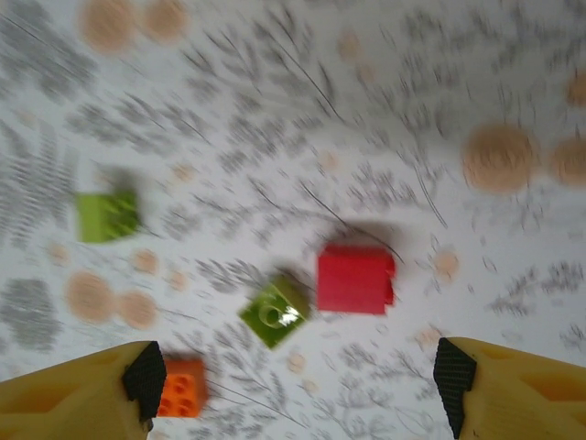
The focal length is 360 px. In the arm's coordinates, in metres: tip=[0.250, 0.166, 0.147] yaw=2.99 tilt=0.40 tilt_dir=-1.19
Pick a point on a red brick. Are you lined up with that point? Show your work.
Red brick: pixel (356, 280)
Going straight down, the gripper lands at: (337, 267)
Gap right in the image ≈ 0.010 m
Gap up in the image ≈ -0.007 m
Image right, in the arm's axes = (cos(yaw), sin(yaw)) = (cos(2.99), sin(2.99)) = (-0.989, 0.151)
Image up, in the arm's axes = (-sin(yaw), cos(yaw)) = (-0.151, -0.989)
Move = gap right × image right + gap up × image up = 0.010 × (-0.989, 0.151) + (-0.007) × (-0.151, -0.989) = (-0.009, 0.008) m
New position = tip + move = (0.250, 0.166) + (-0.009, 0.008) = (0.241, 0.174) m
Distance to move = √((-0.009)² + 0.008²) = 0.012 m
Lined up (within 0.02 m)? 0.012 < 0.02, so yes
